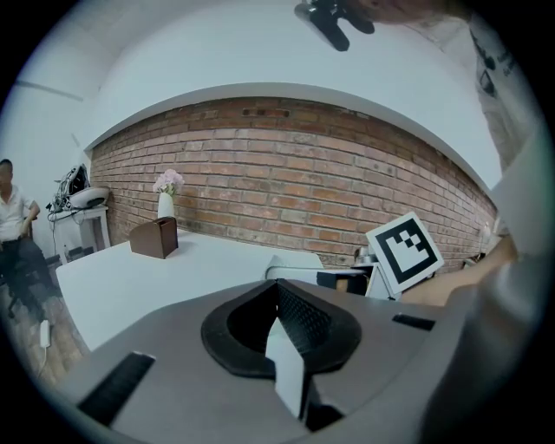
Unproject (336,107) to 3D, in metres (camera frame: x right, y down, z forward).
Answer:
(0.275, -0.518, 0.470)

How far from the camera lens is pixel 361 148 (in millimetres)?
497

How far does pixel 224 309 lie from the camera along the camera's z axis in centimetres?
6.1

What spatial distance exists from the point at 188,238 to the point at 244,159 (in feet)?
1.476

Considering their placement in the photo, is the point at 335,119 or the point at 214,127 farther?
the point at 214,127

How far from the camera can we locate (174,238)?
0.416m

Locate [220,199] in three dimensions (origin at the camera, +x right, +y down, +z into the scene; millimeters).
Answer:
(-266, -91, 589)

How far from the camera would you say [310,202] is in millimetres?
557

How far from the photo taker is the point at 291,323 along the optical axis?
0.269 feet

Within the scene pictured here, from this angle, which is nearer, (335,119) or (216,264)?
(216,264)

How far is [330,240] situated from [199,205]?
0.657m

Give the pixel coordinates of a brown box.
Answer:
(154, 238)

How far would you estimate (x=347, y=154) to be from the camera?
50.9cm

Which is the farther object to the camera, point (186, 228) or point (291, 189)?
point (186, 228)

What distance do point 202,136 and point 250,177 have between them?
34.4 centimetres

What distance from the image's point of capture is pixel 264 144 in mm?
533

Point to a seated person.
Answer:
[9,221]

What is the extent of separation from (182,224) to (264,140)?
60.2 centimetres

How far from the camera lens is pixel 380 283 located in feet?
0.297
